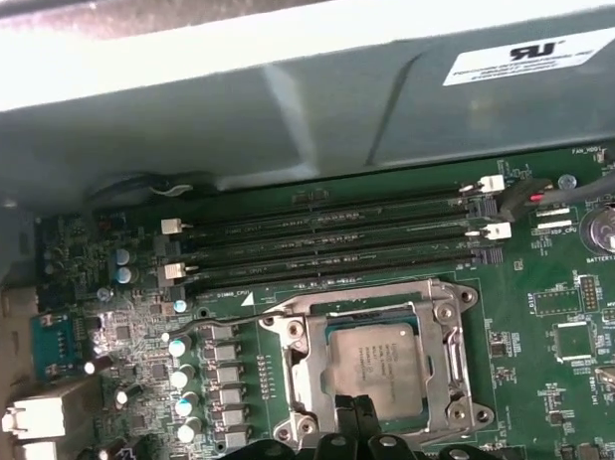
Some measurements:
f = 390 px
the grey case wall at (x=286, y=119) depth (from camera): 104 mm
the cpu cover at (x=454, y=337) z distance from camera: 176 mm
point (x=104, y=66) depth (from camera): 43 mm
